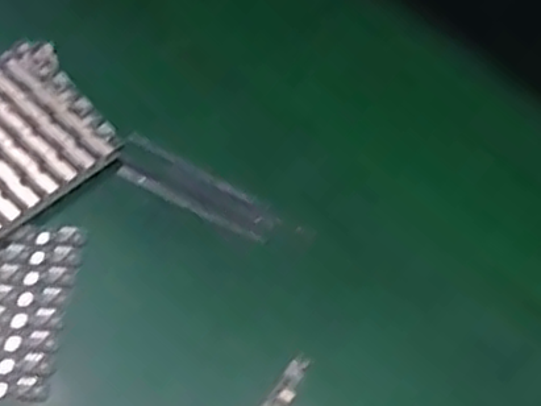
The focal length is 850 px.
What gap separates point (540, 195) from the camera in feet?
1.51

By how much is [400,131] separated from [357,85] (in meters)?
0.04

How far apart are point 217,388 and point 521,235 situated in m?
0.18

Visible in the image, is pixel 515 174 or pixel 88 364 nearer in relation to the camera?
pixel 88 364

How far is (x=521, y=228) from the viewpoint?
446 mm

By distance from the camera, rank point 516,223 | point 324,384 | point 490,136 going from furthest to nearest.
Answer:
point 490,136
point 516,223
point 324,384

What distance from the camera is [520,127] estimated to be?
0.50 meters

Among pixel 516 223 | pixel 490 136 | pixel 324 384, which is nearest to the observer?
pixel 324 384

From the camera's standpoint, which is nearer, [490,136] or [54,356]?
[54,356]

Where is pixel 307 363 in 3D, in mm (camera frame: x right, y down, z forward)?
(18, 77, 409)

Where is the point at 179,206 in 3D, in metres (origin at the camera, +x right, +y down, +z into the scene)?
(-0.048, 0.002, 0.459)

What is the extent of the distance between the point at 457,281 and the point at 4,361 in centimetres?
22.7

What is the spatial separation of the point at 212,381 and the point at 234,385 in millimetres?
11

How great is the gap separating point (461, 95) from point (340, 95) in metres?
0.07

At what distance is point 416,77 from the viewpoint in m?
0.52

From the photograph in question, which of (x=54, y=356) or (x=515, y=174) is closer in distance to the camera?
(x=54, y=356)

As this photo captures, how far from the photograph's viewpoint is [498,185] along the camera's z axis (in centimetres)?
46.8

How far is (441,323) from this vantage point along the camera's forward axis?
1.399ft

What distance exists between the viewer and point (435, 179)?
47.5cm

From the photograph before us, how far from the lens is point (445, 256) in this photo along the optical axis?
441mm

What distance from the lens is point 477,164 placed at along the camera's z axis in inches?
19.06

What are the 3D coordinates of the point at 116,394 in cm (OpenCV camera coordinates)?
(-7.2, 9.0, 40.2)

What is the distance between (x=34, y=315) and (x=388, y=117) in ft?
0.76
